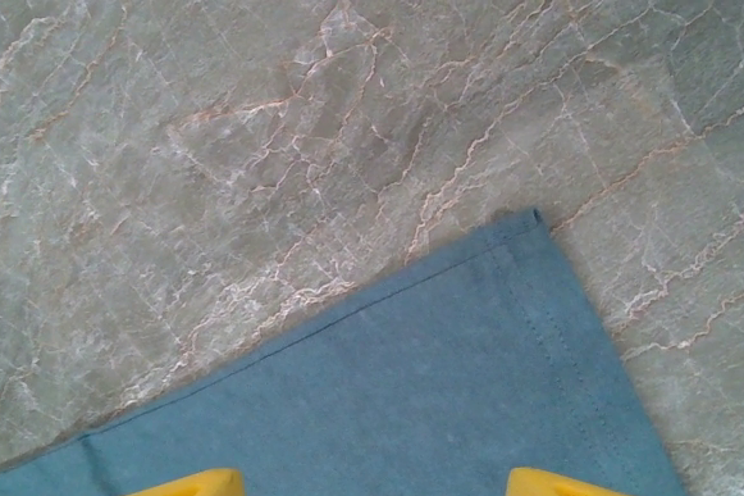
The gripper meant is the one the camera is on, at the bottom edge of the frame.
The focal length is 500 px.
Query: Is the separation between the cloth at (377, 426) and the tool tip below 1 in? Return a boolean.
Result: False
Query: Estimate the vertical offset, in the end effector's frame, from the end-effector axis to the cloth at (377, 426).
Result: Down: 1.6 in
